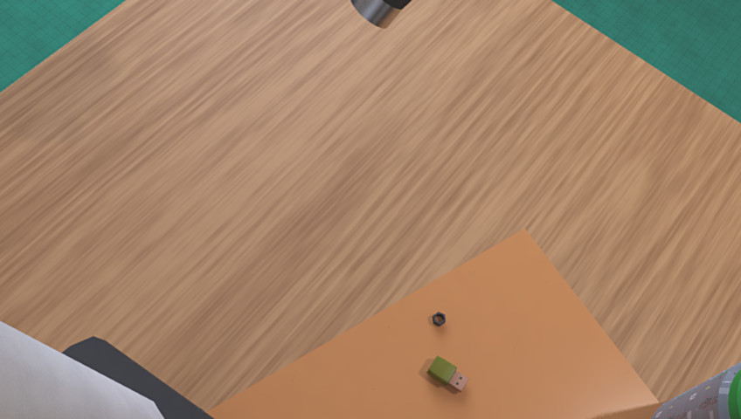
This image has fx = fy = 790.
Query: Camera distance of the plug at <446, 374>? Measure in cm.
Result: About 61.0 cm
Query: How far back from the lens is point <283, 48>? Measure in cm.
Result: About 74.9 cm
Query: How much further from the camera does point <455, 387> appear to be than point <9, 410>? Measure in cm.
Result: About 40.3 cm
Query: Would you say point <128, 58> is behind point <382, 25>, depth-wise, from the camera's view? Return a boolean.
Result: True
